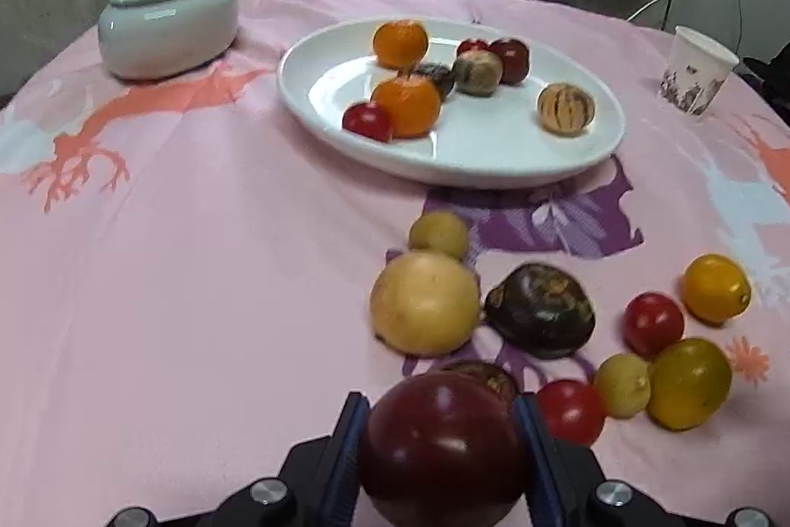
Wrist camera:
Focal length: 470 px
- A shout from the camera bounces off each object. Which of the dark fruit at [441, 452] or the tan round fruit at [424, 300] sends its echo back slower?
- The tan round fruit
- If objects were handed over in order from the top of the image to the bottom, which of the tan round fruit at [424, 300] or the dark fruit at [441, 452] would be handed over last?
- The dark fruit
